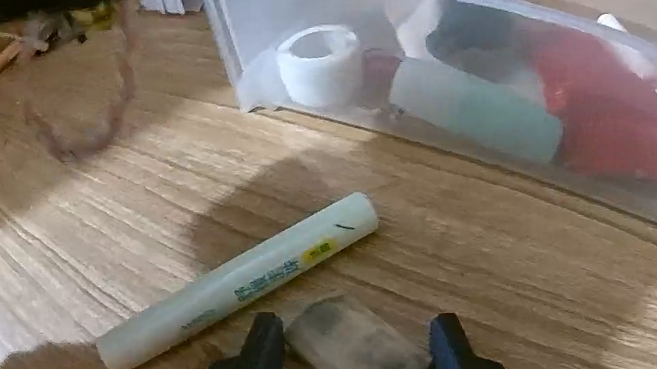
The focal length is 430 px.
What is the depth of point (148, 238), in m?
0.163
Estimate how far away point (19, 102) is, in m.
0.265
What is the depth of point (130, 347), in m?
0.119
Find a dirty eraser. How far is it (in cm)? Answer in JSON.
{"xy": [360, 356], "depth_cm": 11.9}
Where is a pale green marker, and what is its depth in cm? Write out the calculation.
Position in the image: (236, 281)
Opposite edges: (225, 262), (249, 304)
Size in pixels = sqrt((249 - 225)^2 + (304 - 262)^2) = 48 px
Physical size: about 1.6 cm
Depth = focal length * physical size / size in pixels = 430 * 1.6 / 48 = 14.3 cm
